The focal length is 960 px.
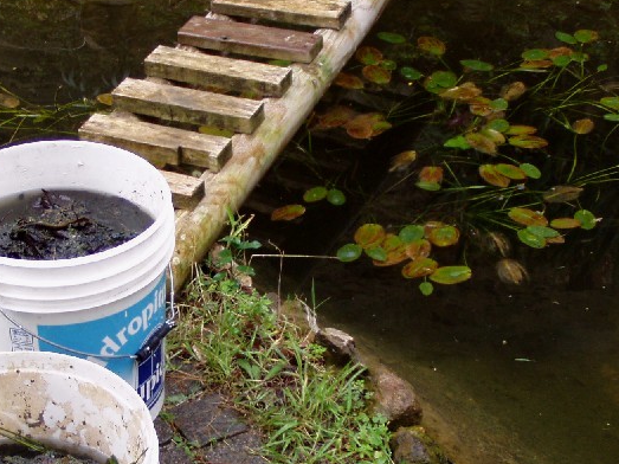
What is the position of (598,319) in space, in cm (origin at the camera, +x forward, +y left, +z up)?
(420, -124, -38)

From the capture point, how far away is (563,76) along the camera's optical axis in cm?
588

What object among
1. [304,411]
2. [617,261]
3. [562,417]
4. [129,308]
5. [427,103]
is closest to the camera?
[129,308]

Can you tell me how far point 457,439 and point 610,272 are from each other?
4.49 ft

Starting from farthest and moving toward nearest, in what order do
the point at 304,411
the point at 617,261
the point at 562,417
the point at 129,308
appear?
the point at 617,261
the point at 562,417
the point at 304,411
the point at 129,308

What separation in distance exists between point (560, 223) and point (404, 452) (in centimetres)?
195

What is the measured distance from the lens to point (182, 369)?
10.5ft

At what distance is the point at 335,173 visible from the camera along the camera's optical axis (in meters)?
4.97

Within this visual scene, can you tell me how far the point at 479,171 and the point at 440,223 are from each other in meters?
0.47

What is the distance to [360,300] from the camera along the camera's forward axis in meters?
4.22

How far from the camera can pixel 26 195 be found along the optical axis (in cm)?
280

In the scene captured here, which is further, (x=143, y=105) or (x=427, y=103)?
(x=427, y=103)

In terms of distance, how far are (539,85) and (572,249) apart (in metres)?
1.50

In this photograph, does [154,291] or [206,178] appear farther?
[206,178]

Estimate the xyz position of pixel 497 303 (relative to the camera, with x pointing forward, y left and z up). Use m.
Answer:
(4.27, -0.83, -0.32)

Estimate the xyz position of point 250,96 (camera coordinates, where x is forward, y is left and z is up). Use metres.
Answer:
(4.63, 0.28, 0.65)

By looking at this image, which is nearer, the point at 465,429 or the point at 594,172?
the point at 465,429

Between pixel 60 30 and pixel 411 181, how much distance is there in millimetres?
2657

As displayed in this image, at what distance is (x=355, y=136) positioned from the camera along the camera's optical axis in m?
5.21

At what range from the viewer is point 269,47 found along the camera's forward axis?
4.62 meters

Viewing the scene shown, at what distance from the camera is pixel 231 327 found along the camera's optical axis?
332 cm

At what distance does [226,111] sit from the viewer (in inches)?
162

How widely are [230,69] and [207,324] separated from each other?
1464 mm
